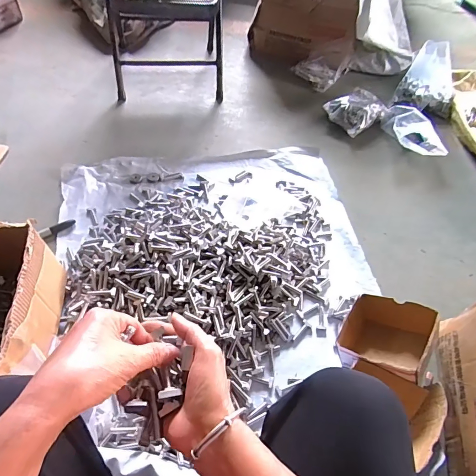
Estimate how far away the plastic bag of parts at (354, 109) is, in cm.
109.5
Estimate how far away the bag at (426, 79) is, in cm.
108.4
